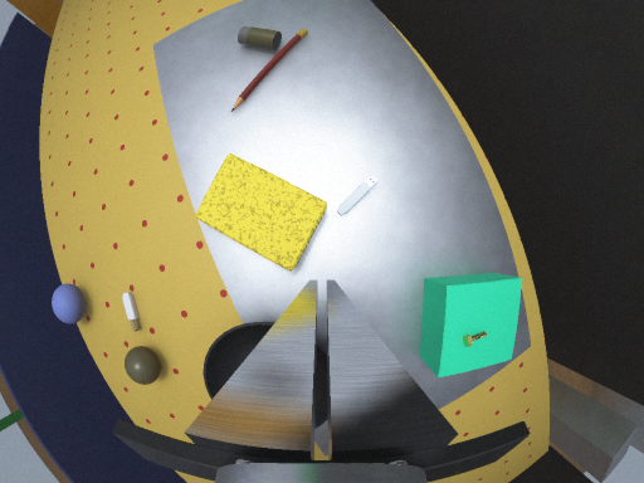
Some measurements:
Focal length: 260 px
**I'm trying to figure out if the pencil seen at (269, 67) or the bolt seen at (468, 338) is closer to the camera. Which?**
The bolt

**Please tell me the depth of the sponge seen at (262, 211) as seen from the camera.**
Approx. 228 millimetres

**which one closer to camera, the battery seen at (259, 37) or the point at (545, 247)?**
The battery seen at (259, 37)

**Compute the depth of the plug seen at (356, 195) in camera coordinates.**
Approx. 250 millimetres

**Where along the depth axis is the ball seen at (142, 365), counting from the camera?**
Approx. 220 millimetres

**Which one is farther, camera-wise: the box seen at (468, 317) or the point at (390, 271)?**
The point at (390, 271)

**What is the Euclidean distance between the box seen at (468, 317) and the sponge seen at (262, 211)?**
Approx. 216 millimetres

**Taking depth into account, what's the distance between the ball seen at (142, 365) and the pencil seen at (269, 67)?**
Approx. 374 millimetres

